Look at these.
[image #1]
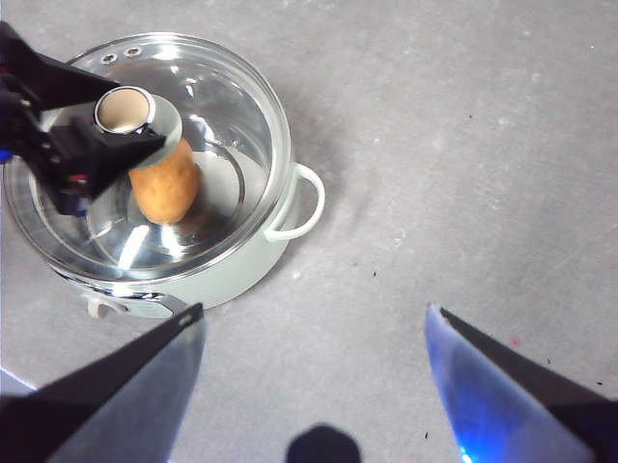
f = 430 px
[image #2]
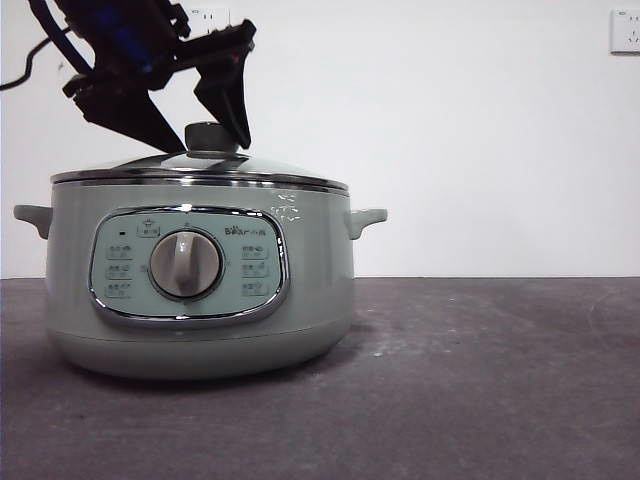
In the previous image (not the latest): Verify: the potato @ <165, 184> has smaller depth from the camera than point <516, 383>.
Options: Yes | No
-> No
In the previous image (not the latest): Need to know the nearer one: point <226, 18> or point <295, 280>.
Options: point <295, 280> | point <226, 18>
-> point <295, 280>
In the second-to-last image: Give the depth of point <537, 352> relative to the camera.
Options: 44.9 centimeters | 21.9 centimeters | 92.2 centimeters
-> 44.9 centimeters
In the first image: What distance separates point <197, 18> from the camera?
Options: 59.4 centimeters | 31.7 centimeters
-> 59.4 centimeters
